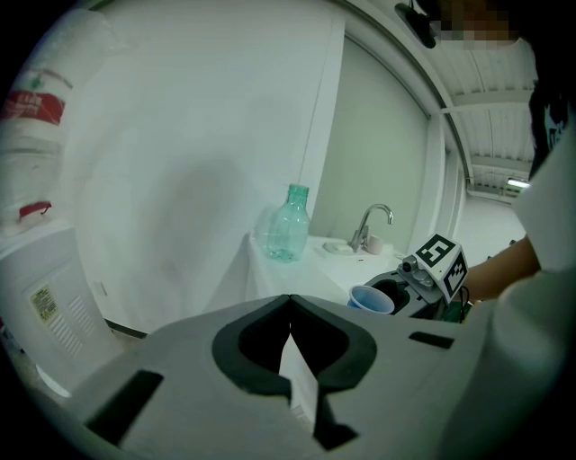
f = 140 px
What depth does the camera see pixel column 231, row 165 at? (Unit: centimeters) 43.8
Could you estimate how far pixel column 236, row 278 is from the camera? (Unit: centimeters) 54.8
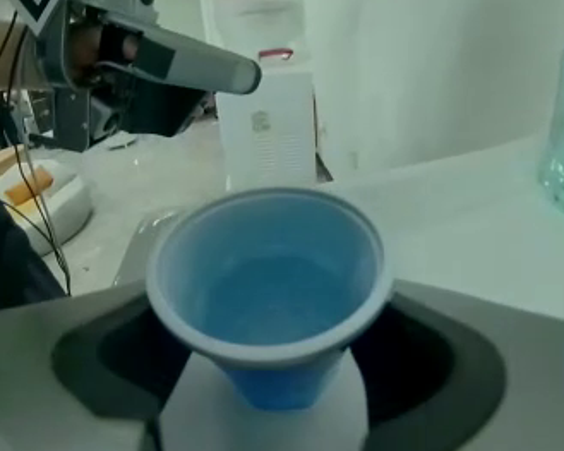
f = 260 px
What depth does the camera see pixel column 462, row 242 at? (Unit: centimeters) 17.8
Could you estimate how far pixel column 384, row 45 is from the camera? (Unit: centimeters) 64.5
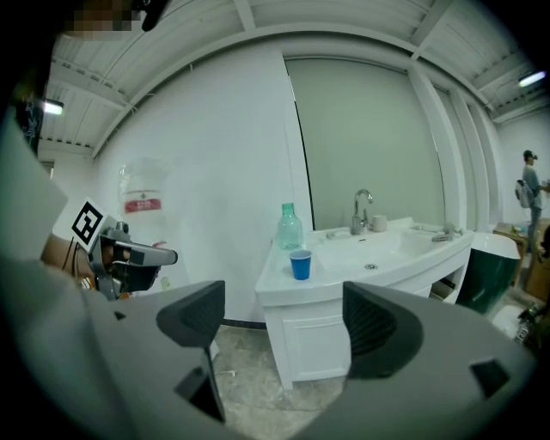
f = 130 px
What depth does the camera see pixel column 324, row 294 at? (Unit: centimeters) 28.8
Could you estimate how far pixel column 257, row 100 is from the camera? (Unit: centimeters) 75.5
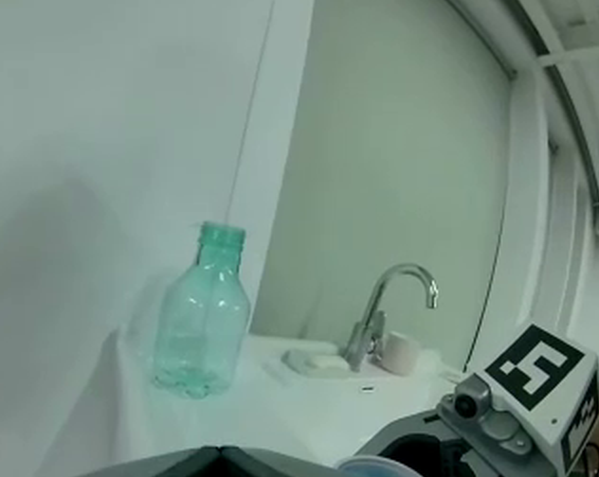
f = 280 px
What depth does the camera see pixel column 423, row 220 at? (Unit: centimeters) 112.1
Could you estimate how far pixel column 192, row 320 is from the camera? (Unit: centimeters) 34.0
